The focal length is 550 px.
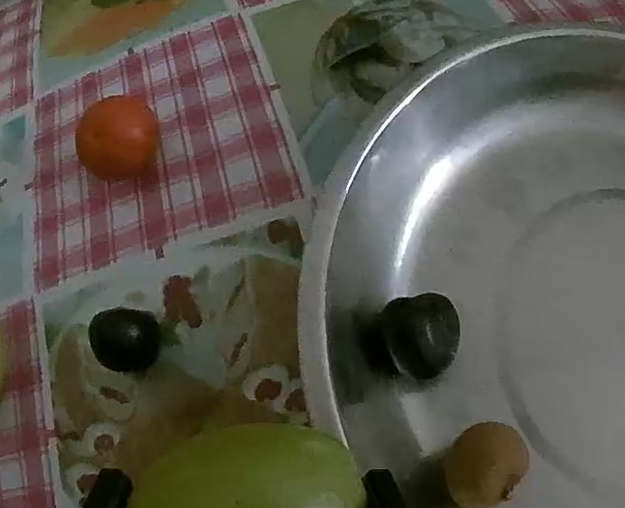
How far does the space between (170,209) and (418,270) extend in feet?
0.338

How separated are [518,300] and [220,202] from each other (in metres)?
0.119

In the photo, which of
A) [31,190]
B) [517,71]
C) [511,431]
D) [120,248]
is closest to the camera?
[511,431]

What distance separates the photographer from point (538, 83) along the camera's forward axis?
0.643 ft

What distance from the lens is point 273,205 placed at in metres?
0.210

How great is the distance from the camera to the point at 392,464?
0.492ft

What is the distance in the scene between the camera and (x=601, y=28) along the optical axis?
18.5 centimetres

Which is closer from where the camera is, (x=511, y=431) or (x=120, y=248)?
(x=511, y=431)

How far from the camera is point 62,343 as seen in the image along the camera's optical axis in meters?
0.202

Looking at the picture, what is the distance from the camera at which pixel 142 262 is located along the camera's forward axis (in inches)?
8.26

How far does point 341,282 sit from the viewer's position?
6.48 inches

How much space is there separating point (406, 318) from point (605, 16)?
199mm

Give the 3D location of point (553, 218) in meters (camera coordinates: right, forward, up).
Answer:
(0.090, 0.190, 0.016)

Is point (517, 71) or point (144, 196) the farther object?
point (144, 196)

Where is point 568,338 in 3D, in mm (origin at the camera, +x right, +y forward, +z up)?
(89, 171, -26)

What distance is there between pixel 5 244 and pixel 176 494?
190mm

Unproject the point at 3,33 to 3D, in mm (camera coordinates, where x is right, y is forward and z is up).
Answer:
(-200, 307, 160)

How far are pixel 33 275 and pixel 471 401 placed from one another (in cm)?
18.7

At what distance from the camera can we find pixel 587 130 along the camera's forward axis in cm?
19.9

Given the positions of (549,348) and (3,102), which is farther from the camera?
(3,102)

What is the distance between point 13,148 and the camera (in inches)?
10.11

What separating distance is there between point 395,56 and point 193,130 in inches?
3.80

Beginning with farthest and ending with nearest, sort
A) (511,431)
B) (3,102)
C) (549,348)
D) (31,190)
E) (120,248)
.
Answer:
1. (3,102)
2. (31,190)
3. (120,248)
4. (549,348)
5. (511,431)
